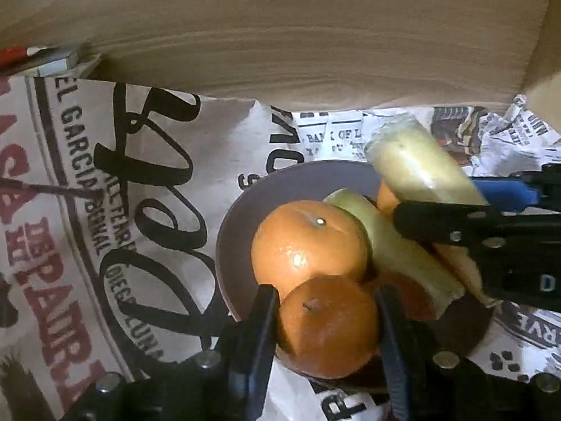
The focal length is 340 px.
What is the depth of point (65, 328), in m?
0.160
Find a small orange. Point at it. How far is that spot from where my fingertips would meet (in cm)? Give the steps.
Where the fingertips would meet: at (327, 296), depth ~ 13.1 cm
Small orange: at (307, 238), depth ~ 17.6 cm
Forward = object depth - fingertip depth = 17.6 - 13.1 = 4.5 cm
Right of the fingertips ~ -1.0 cm
Down from the fingertips ~ -1.9 cm
Straight-line distance = sqrt(forward**2 + right**2 + down**2) = sqrt(4.5**2 + (-1.0)**2 + (-1.9)**2) = 5.0 cm
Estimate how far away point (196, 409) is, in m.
0.058
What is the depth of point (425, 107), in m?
0.379
